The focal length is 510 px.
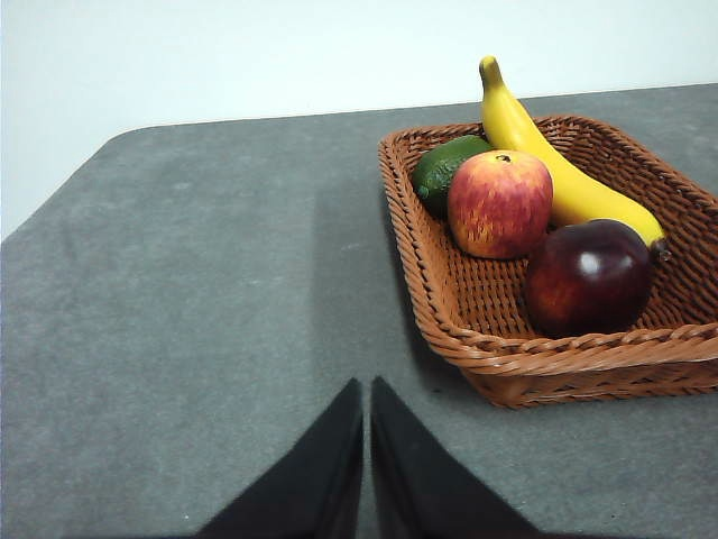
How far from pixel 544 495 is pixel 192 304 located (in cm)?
24.6

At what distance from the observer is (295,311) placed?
33.9 cm

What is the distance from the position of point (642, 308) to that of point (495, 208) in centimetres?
10.2

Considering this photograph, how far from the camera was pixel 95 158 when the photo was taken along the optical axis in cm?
60.1

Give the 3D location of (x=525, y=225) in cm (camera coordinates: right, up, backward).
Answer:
(10.2, 2.9, -32.8)

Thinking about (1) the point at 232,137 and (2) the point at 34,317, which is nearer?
(2) the point at 34,317

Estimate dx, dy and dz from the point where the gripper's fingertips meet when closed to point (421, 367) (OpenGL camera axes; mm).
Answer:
(30, -26, -166)

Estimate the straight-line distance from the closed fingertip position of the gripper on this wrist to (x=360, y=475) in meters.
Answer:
0.019

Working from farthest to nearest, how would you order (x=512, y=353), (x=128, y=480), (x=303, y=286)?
1. (x=303, y=286)
2. (x=128, y=480)
3. (x=512, y=353)

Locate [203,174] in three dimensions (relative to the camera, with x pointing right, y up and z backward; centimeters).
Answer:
(-17.4, 10.1, -54.1)

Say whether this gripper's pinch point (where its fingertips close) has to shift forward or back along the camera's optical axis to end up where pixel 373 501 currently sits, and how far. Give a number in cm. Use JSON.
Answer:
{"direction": "forward", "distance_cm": 10.1}

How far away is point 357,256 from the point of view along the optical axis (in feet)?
1.286

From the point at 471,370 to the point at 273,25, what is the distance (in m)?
0.564

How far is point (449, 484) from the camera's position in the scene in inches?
3.03

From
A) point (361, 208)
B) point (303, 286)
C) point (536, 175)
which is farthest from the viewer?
point (361, 208)

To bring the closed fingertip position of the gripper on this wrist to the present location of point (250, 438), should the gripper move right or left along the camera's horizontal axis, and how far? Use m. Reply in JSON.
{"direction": "left", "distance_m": 0.059}

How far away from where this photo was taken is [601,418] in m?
0.256

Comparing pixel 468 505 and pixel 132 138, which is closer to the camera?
pixel 468 505

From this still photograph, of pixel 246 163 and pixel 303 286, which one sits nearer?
pixel 303 286

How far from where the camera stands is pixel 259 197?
488mm

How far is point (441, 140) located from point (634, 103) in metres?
0.379

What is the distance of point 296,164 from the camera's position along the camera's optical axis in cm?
55.4

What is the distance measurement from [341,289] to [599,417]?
7.02 inches

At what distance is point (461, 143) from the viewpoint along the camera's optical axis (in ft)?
1.317

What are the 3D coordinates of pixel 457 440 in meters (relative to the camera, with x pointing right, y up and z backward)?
(0.043, -0.083, -0.248)

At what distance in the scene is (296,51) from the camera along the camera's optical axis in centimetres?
65.0

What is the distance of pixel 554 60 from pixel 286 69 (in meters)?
0.358
